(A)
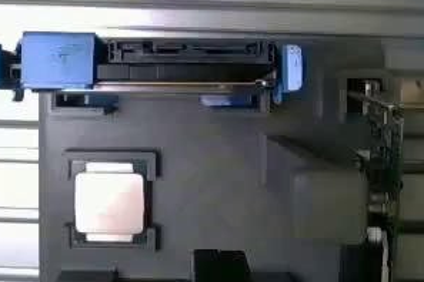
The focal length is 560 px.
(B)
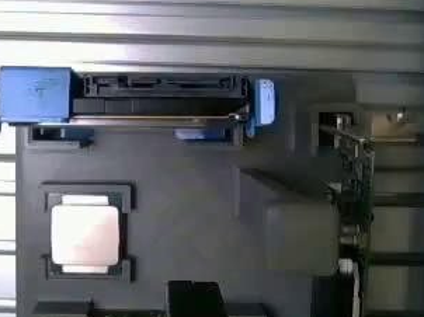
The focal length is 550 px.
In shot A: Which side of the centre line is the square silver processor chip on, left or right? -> Left.
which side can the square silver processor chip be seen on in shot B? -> Left.
